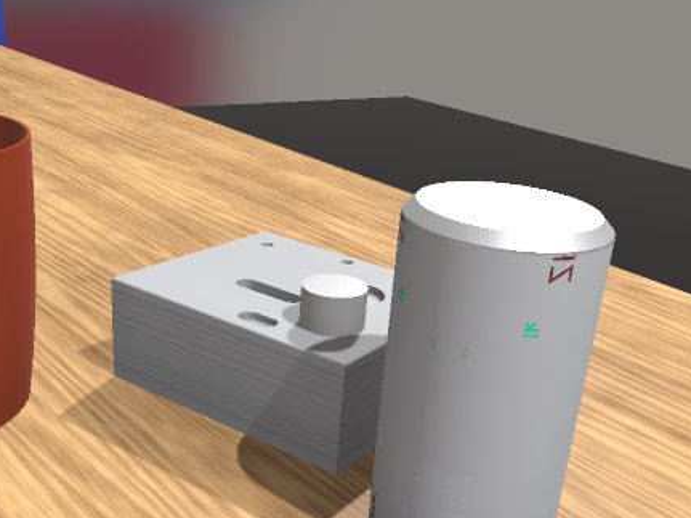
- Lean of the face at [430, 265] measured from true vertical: 0 deg
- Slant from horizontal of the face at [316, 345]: 2 deg
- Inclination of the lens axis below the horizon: 19 deg
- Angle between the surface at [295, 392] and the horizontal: 90 deg
